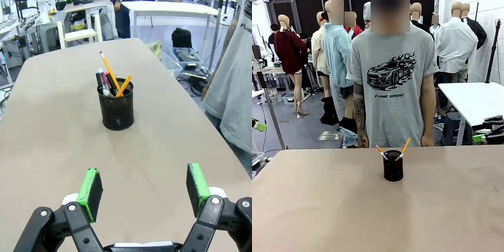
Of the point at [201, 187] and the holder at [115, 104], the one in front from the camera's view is the point at [201, 187].
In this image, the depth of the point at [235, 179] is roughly 0.337 m.
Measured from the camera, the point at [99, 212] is 0.314 m away.
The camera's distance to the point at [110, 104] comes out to 0.402 m.
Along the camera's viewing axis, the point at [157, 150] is 0.407 m out.
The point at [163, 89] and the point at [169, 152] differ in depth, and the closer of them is the point at [169, 152].
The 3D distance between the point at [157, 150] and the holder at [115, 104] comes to 0.133 m.
